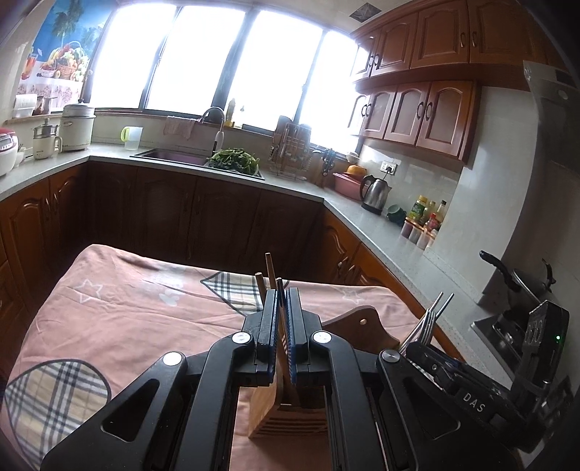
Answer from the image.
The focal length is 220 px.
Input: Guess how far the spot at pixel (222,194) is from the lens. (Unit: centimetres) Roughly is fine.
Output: Around 115 centimetres.
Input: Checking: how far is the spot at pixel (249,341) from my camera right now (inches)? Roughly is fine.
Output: I'd say 3 inches.
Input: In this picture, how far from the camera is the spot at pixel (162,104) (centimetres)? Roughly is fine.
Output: Approximately 145 centimetres.
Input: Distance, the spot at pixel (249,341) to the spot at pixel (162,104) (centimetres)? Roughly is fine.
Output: Straight line: 204 centimetres.
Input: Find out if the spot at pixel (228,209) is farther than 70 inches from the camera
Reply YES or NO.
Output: NO
